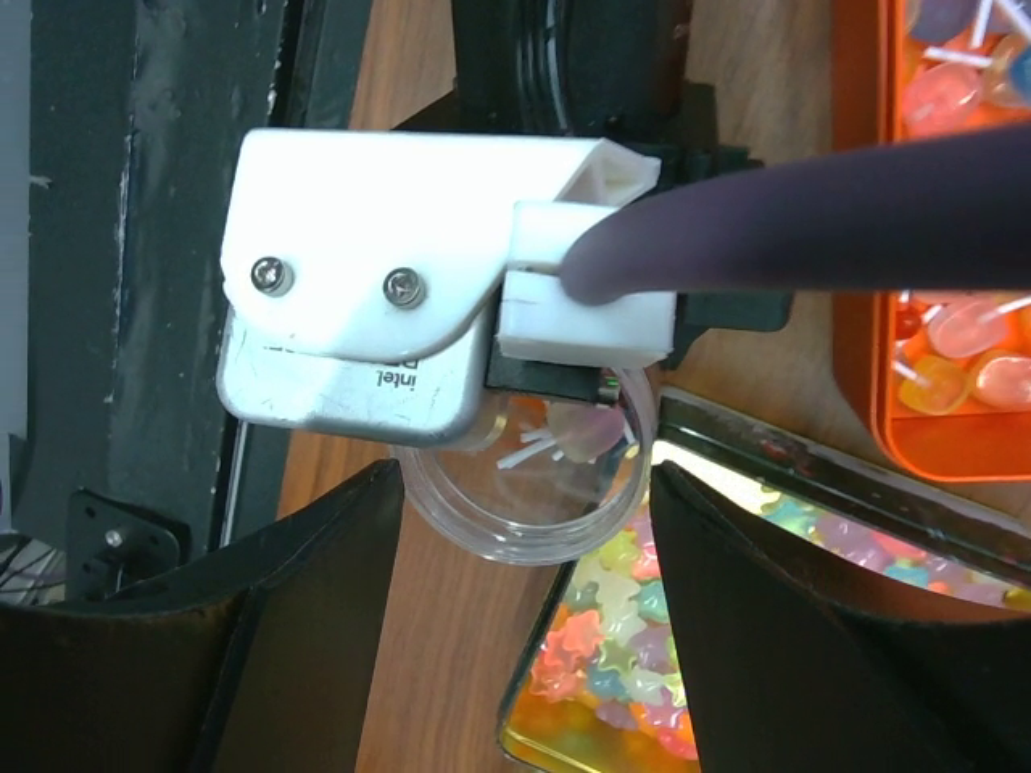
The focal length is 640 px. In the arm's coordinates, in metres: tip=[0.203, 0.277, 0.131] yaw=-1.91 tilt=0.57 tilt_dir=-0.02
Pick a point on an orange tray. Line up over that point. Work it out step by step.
Orange tray: pixel (975, 443)
Where the gripper would land: (584, 344)
Gap right in the image ≈ 0.137 m
Gap up in the image ≈ -0.018 m
Image right, in the arm's axes = (cos(yaw), sin(yaw)) = (cos(-1.91), sin(-1.91)) = (-0.333, -0.943)
Image up, in the arm's axes = (-sin(yaw), cos(yaw)) = (0.943, -0.333)
Move = gap right * image right + gap up * image up = 0.137 * (-0.333, -0.943) + (-0.018) * (0.943, -0.333) = (-0.063, -0.123) m
Target = tip + move = (0.203, 0.277) + (-0.063, -0.123) = (0.140, 0.154) m
Distance to move = sqrt((-0.063)^2 + (-0.123)^2) = 0.138 m
Already lined up (within 0.02 m)? 0.138 >= 0.02, so no
